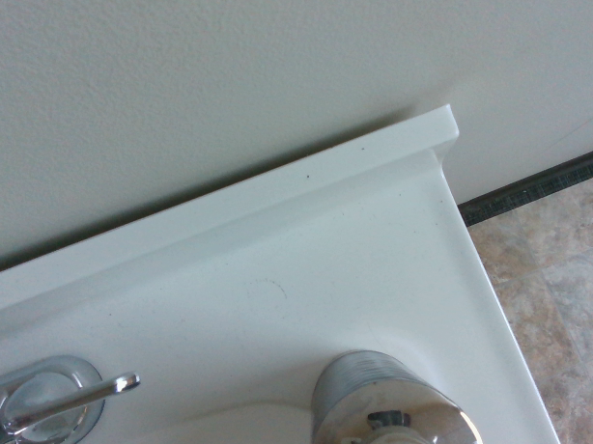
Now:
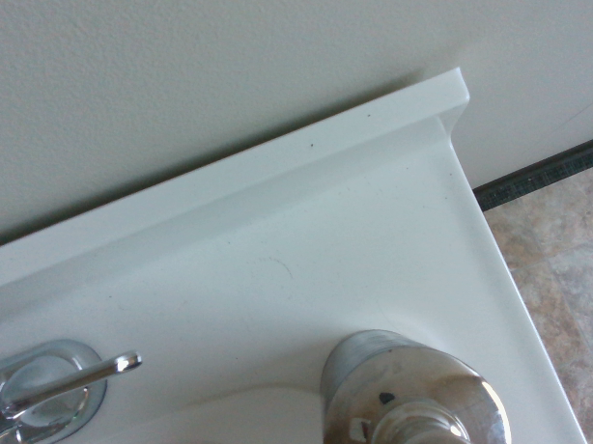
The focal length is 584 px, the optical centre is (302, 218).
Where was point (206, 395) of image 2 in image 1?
[201, 411]
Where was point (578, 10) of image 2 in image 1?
[565, 49]
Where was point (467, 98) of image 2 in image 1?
[457, 133]
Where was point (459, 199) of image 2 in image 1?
[448, 225]
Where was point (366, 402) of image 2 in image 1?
[351, 432]
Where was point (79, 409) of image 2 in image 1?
[78, 424]
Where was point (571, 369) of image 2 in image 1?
[562, 378]
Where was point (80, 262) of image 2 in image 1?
[83, 283]
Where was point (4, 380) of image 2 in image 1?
[5, 395]
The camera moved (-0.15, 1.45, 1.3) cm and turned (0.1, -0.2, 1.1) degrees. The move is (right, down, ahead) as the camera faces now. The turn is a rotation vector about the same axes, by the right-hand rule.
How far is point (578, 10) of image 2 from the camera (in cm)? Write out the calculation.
Same point in image 1: (565, 49)
Lens distortion: small
Without the rotation = (565, 49) rotated by (-0.1, 0.2, -1.1) degrees = (564, 45)
Parallax in y = 45 - 10 = 35 px
Pixels from centre = 45 - 218 = -173 px
Depth = (focal length * move down - pixels from centre * move ahead) / parallax = (584 * 1.45 - (-173) * 1.3) / 35 = (846.8 - (-224.9)) / 35 = 1071.7 / 35 = 30.6 cm
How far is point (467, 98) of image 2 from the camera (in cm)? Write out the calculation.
Same point in image 1: (457, 133)
Lens distortion: small
Without the rotation = (457, 133) rotated by (-0.1, 0.2, -1.1) degrees = (457, 131)
Parallax in y = 131 - 98 = 33 px
Pixels from centre = 131 - 218 = -87 px
Depth = (focal length * move down - pixels from centre * move ahead) / parallax = (584 * 1.45 - (-87) * 1.3) / 33 = (846.8 - (-113.1)) / 33 = 959.9 / 33 = 29.1 cm
